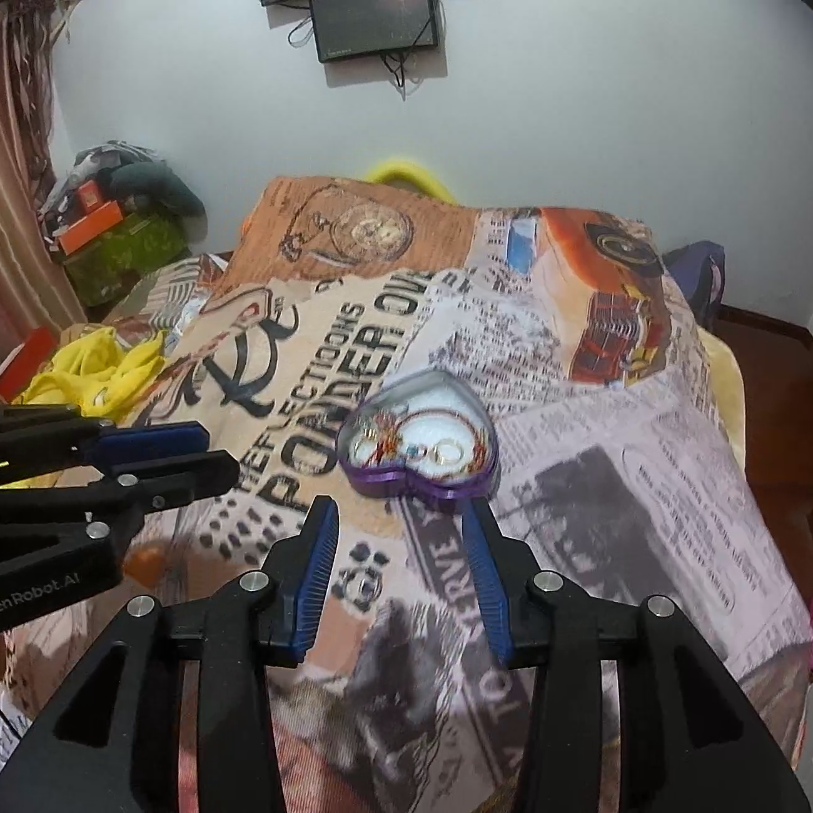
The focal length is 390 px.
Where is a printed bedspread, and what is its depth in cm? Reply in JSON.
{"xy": [350, 286], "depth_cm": 38.5}
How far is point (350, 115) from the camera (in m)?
1.06
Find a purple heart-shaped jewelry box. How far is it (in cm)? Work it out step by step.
Position in the image: (423, 438)
Endpoints: (348, 477), (490, 418)
Size in the image = sqrt((490 - 348)^2 + (477 - 418)^2) = 154 px
True size ≈ 9.6 cm
Depth = focal length * true size / size in the image = 390 * 9.6 / 154 = 24.3 cm
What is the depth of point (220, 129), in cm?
112.5
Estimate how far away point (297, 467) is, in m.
0.27
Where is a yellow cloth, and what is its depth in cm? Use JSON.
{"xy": [89, 374], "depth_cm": 51.4}
